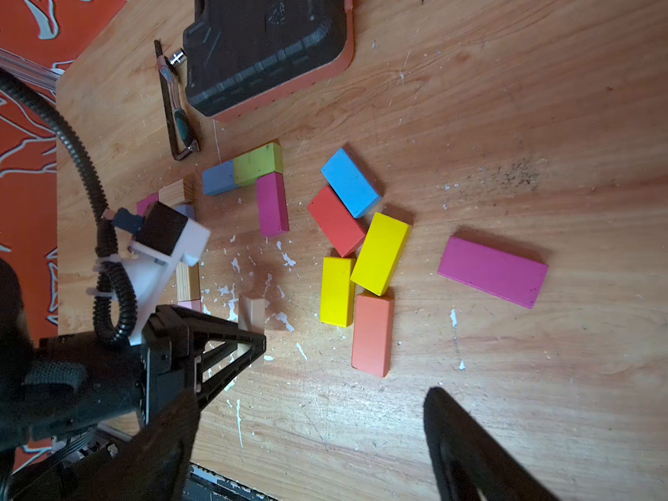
1. Sighting down the gripper, is the grey-blue at x=218, y=177 within 5 cm of that line? (yes/no)
no
2. How far above or below the gripper's pointing line does the green block at x=257, y=163 sit in the in-hand camera, in cm? Positive means down.
-2.3
3. how much left or right till im lined up with the flat magenta block at x=492, y=271
Report lengths in cm. Use signs: + is left.
-12.4
4. Give the along-axis distance from the fingertip plane to the green block at x=257, y=163. Report lengths in cm.
25.4
5. Find: distance between gripper tips and the orange block at x=373, y=332. Report lengths in cm.
15.4
6. How far do I need to slide sideways to line up with the green block at x=257, y=163, in cm? Count left as positive.
6.3
